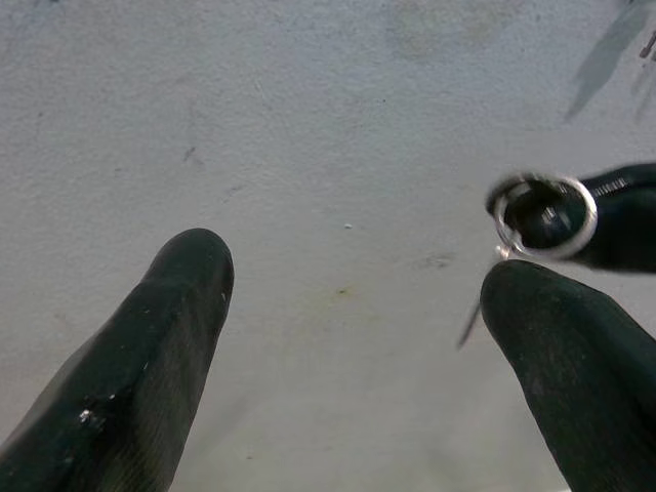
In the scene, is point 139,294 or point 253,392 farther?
point 253,392

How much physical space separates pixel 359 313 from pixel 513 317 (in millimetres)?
247

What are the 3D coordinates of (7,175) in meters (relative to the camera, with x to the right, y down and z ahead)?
(-0.163, -0.035, 0.206)

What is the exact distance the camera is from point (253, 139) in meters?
0.226

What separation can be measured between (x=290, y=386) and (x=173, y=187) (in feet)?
0.706

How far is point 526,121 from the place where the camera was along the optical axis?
0.843 ft

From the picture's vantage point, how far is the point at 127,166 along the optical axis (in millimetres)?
218

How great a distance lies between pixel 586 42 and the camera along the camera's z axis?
0.768 ft

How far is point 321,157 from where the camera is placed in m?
0.242

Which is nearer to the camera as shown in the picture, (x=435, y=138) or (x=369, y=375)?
(x=435, y=138)

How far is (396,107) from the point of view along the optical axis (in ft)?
0.767

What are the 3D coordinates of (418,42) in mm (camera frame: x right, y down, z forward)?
(45, -106, 215)

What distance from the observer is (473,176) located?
0.902ft

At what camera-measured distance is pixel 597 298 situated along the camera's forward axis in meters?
0.074

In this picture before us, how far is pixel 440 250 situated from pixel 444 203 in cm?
4.2

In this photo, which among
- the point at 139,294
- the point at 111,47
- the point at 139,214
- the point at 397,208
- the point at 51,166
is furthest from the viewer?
the point at 397,208

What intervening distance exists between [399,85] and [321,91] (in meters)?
0.044
